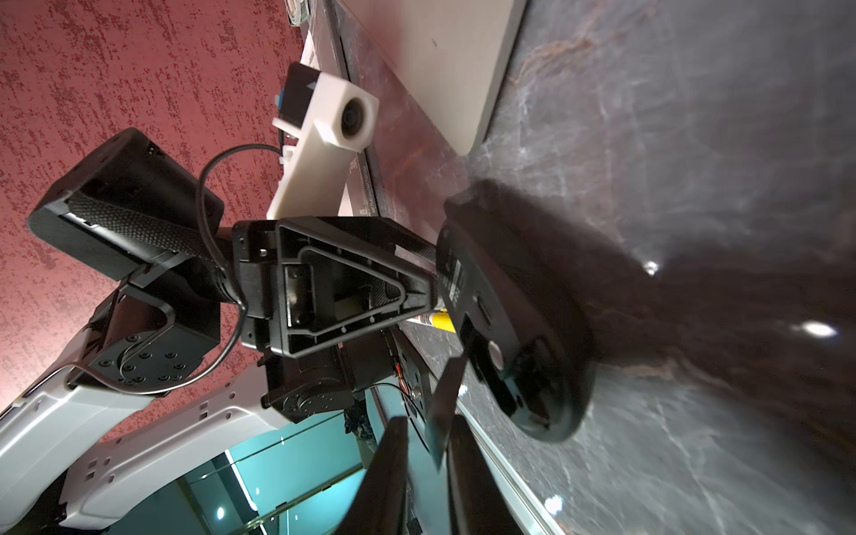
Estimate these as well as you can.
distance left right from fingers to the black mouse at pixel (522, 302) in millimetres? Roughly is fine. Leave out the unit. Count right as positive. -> 32
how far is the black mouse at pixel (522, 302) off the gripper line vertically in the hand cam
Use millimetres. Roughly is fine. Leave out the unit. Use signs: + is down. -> -32
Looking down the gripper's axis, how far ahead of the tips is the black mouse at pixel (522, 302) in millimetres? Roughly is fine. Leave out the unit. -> 21
